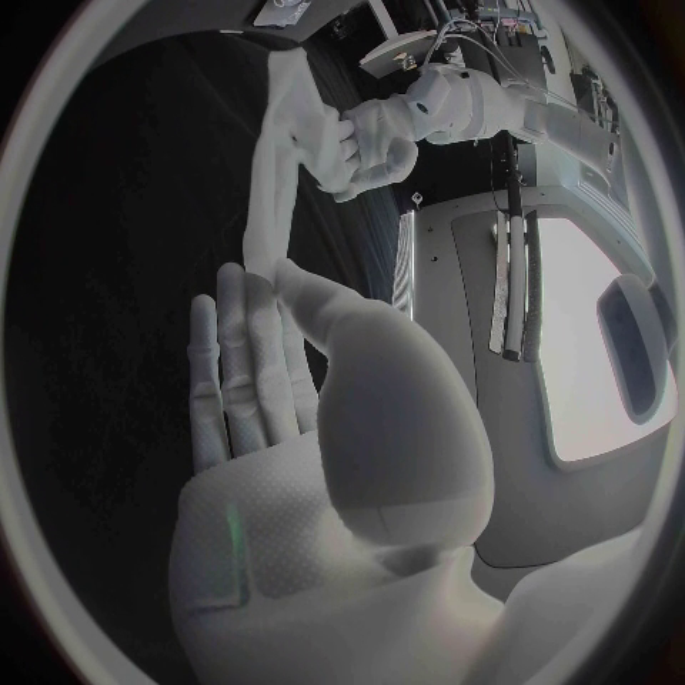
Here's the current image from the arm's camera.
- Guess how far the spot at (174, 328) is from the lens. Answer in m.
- roughly 0.373 m
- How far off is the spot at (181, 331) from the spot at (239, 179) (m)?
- roughly 0.437 m
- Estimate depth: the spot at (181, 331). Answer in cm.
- roughly 38.8 cm
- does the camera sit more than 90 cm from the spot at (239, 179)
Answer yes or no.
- no
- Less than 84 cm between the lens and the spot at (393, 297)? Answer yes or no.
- no
